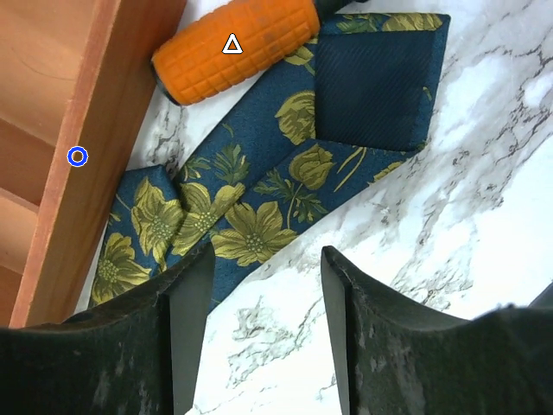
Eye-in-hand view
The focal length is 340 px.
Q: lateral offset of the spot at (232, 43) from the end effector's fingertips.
Left: 1.1 centimetres
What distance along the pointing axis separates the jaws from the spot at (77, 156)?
0.8 centimetres
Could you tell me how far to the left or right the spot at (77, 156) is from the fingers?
Left: 6.4 centimetres
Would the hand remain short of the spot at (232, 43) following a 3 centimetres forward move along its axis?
Yes
